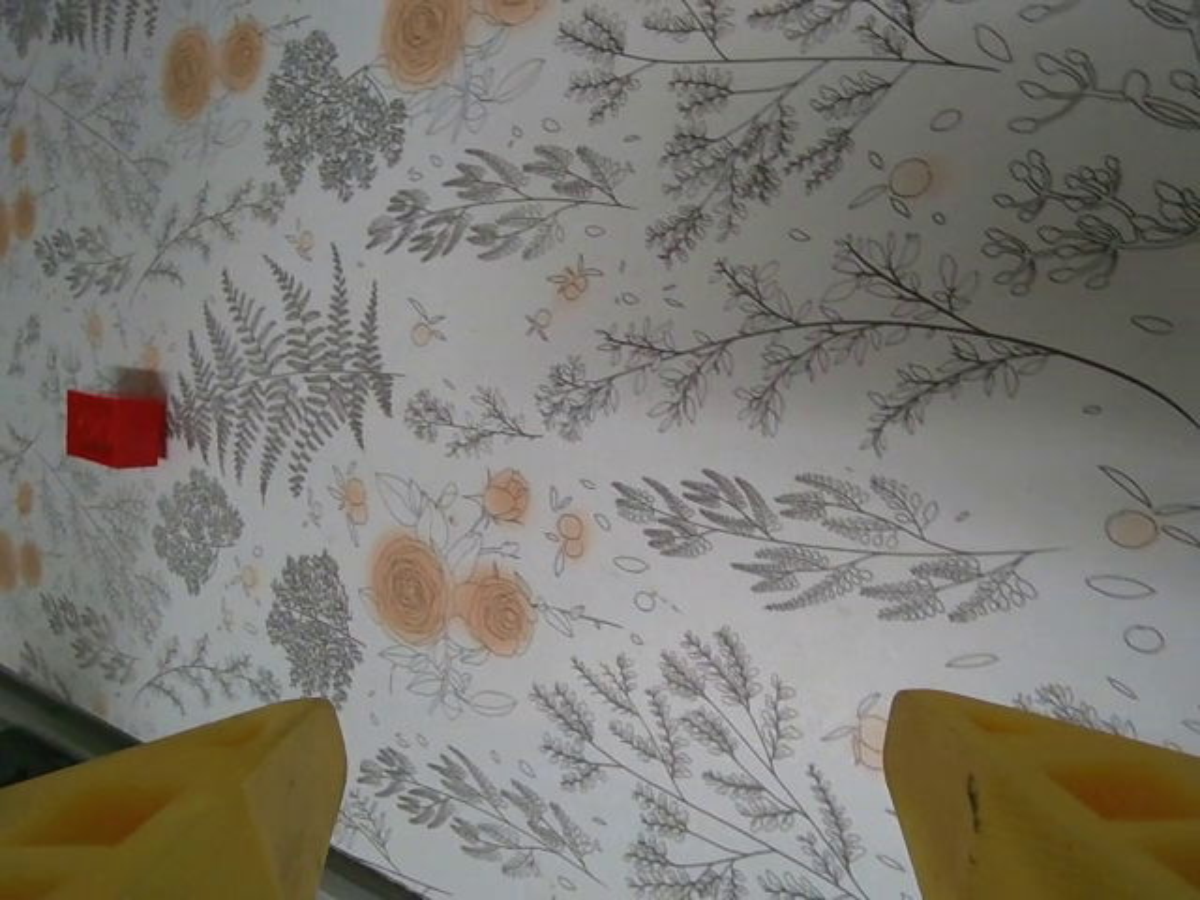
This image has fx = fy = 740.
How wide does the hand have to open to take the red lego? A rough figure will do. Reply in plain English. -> Maybe 32 mm.
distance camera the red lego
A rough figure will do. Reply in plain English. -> The depth is 325 mm.
